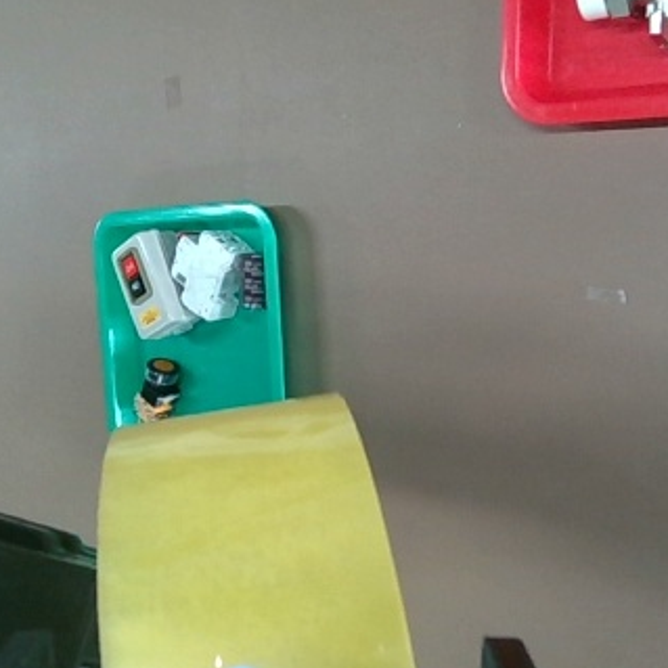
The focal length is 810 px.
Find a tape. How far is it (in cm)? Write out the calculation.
Position in the image: (254, 646)
Opposite edges: (104, 664), (405, 628)
Span in pixels = √((405 - 104)² + (664 - 628)²) = 303 px
Physical span ≈ 4.9 cm
Depth = focal length × physical span / span in pixels = 810 × 4.9 / 303 = 13.1 cm
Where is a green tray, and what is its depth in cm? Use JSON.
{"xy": [231, 359], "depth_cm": 81.1}
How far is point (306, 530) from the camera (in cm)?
14.1
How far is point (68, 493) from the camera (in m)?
1.038
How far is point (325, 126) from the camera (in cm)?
70.2
